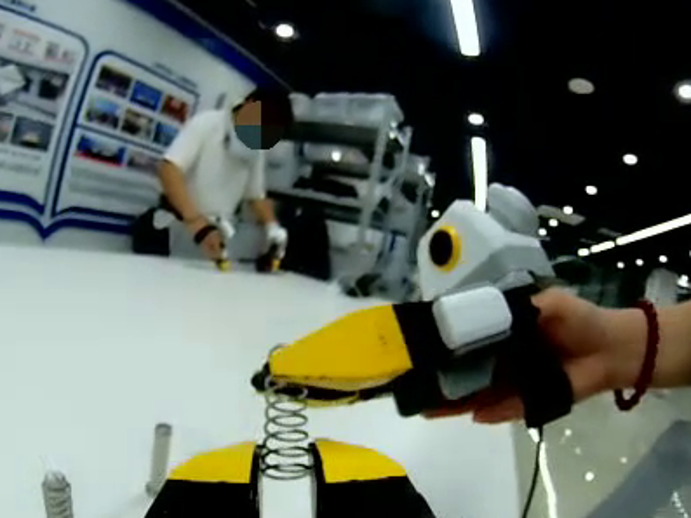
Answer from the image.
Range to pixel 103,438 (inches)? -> It's about 8.7 in away.
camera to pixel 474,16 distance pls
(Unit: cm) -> Its depth is about 186.2 cm.
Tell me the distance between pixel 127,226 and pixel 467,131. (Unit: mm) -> Around 4082 mm, point to point.
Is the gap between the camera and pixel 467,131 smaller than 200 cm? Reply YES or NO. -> NO
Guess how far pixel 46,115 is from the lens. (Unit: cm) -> It's roughly 147.8 cm from the lens.
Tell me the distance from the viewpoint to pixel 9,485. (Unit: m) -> Roughly 0.123 m from the viewpoint.
